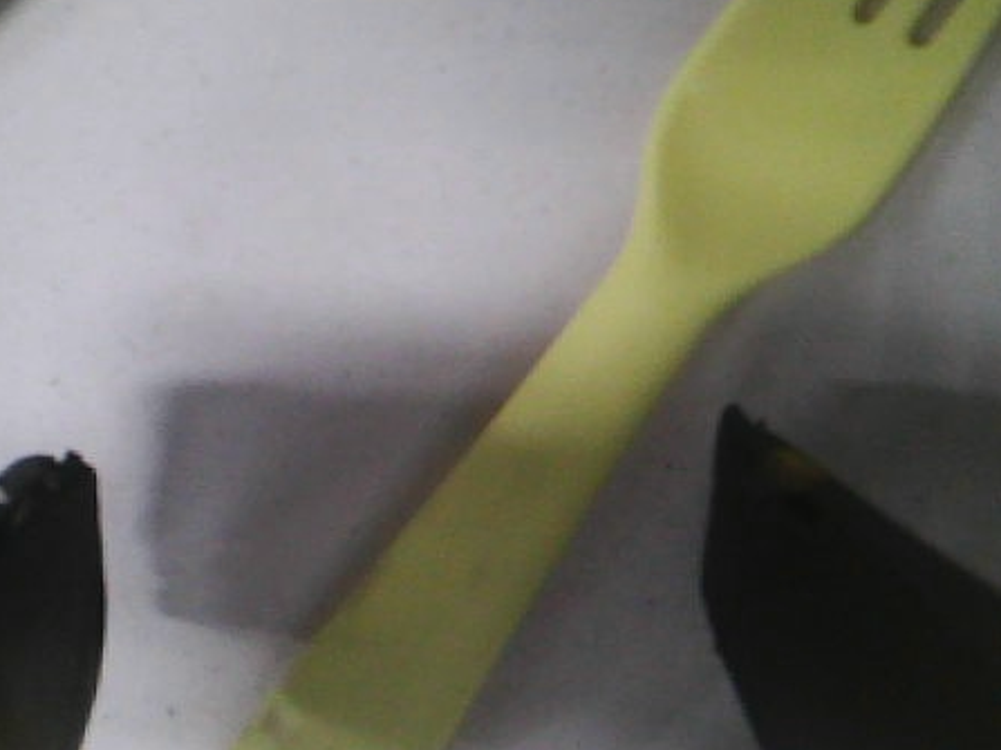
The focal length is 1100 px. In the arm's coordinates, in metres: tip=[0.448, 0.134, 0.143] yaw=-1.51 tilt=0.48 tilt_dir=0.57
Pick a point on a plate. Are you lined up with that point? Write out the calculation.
Plate: pixel (245, 207)
Going straight down, the gripper lands at: (425, 510)
Gap right in the image ≈ -0.023 m
Gap up in the image ≈ 0.035 m
Image right, in the arm's axes = (cos(yaw), sin(yaw)) = (cos(-1.51), sin(-1.51)) = (0.061, -0.998)
Image up, in the arm's axes = (-sin(yaw), cos(yaw)) = (0.998, 0.061)
Move = gap right × image right + gap up × image up = -0.023 × (0.061, -0.998) + 0.035 × (0.998, 0.061) = (0.034, 0.025) m
Goal = tip + move = (0.448, 0.134) + (0.034, 0.025) = (0.482, 0.159) m
Length of the move = √(0.034² + 0.025²) = 0.042 m
Lined up (within 0.02 m)? 0.042 ≥ 0.02, so no
